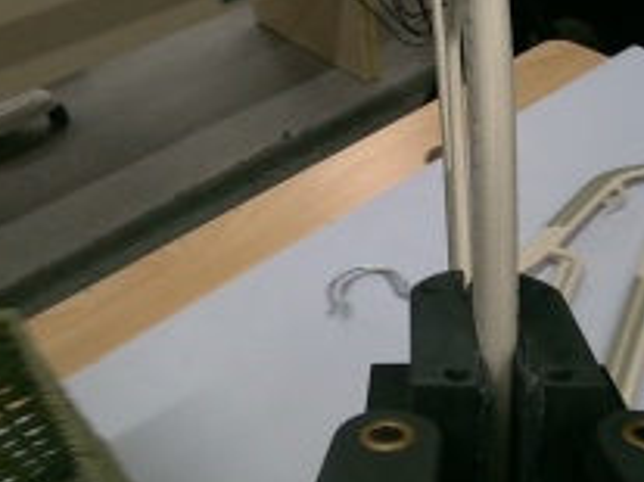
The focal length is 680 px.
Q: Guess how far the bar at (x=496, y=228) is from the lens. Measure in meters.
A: Approximately 0.082 metres.
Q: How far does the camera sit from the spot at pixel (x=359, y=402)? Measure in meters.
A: 0.413 metres or so.
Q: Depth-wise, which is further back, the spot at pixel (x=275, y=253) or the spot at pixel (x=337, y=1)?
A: The spot at pixel (x=337, y=1) is further.
